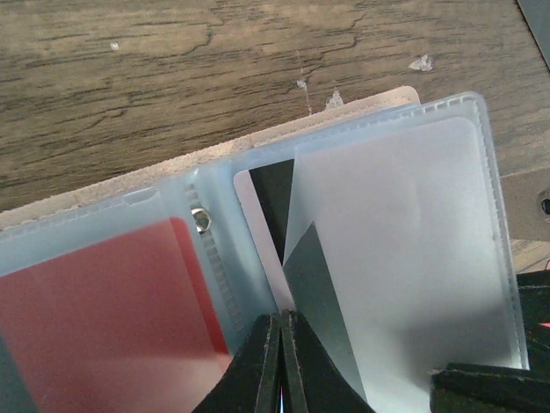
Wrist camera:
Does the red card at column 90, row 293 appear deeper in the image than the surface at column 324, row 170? no
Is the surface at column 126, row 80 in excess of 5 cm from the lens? yes
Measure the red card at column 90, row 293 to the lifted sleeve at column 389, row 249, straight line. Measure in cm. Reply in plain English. I get 7.3 cm.
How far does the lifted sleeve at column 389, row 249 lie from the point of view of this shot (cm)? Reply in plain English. Close to 9.4 cm.
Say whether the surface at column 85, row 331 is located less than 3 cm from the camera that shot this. no
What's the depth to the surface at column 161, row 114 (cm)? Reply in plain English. I'd estimate 8.2 cm.
